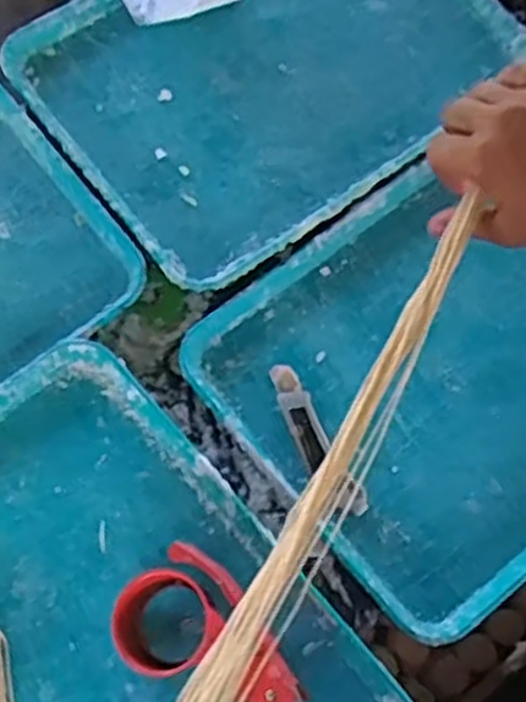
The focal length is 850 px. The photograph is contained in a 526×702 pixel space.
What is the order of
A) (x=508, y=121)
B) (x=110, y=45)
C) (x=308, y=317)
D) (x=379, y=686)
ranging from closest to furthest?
(x=508, y=121)
(x=379, y=686)
(x=308, y=317)
(x=110, y=45)

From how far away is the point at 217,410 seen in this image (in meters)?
0.72

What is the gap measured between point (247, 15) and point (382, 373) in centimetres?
50.0

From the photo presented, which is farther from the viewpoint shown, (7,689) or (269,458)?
(269,458)

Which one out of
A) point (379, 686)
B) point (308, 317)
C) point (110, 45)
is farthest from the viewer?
point (110, 45)

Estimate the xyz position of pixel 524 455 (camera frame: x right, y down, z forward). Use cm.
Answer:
(22.3, 9.0, 71.3)

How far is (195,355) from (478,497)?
27.0 centimetres

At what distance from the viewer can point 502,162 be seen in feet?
1.75

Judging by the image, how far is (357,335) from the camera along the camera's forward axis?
75.9 centimetres

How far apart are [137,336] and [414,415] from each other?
10.02 inches

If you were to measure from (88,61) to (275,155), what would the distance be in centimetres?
21.4

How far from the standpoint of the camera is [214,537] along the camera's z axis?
0.69m

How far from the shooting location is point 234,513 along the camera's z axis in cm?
68.7

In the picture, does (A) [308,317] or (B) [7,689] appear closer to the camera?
(B) [7,689]

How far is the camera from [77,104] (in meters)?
0.85

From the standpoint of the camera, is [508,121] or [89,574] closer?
[508,121]

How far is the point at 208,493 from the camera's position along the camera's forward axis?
2.280 ft

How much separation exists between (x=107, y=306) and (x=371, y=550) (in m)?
0.31

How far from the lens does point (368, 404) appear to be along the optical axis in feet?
1.76

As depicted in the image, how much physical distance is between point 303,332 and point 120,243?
184 millimetres

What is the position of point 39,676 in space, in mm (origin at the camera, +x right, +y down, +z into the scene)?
(-172, 252, 640)

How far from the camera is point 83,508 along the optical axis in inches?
27.18

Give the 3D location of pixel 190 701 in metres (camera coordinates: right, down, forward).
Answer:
(-0.042, 0.203, 0.478)
